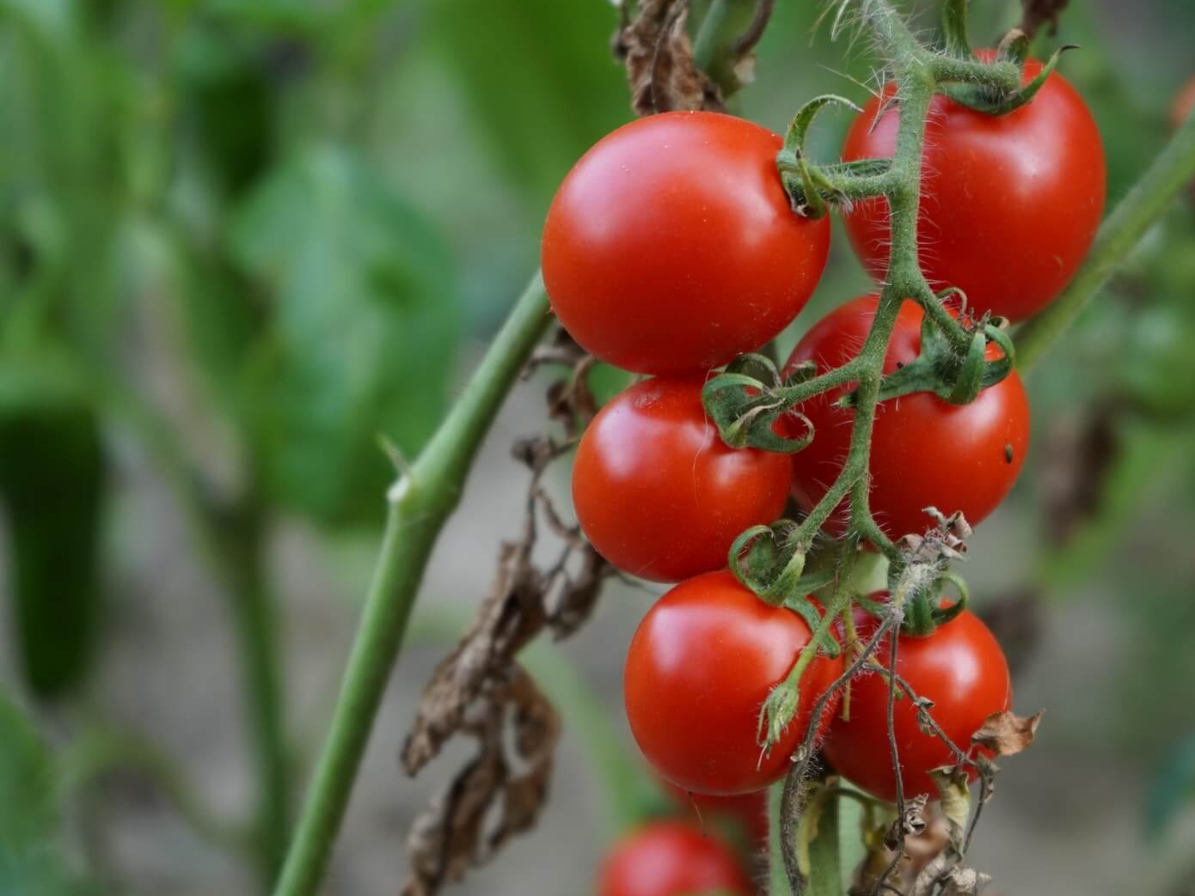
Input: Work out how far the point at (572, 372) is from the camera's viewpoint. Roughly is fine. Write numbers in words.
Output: twenty-nine centimetres
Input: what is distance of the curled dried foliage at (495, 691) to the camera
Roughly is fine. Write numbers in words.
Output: thirty-one centimetres
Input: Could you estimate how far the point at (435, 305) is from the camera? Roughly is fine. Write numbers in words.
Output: forty-four centimetres
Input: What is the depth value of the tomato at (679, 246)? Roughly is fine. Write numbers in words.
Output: twenty-five centimetres
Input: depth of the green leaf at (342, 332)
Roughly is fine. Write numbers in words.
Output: forty-three centimetres
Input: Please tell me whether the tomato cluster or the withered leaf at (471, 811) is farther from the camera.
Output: the withered leaf
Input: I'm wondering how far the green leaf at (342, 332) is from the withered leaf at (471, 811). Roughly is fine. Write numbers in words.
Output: fourteen centimetres
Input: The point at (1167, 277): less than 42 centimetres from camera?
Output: no
